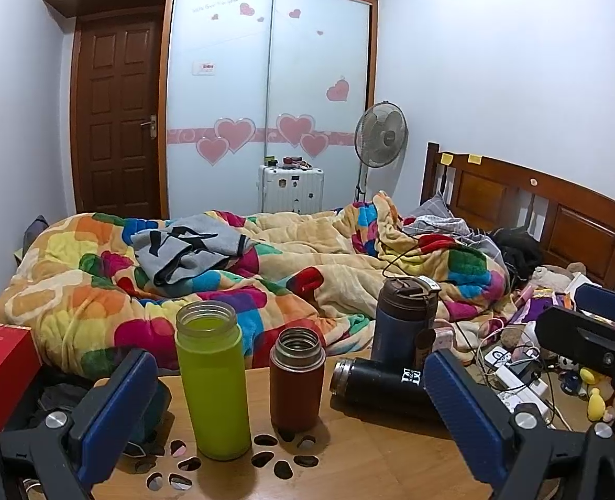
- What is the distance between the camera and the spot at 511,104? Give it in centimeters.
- 116.7cm.
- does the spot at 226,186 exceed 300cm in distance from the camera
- No.
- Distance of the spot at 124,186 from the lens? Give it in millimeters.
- 2436mm.
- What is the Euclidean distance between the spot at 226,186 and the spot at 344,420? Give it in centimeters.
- 205.9cm.
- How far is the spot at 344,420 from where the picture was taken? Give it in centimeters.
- 36.8cm.
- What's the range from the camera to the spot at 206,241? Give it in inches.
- 35.1in.
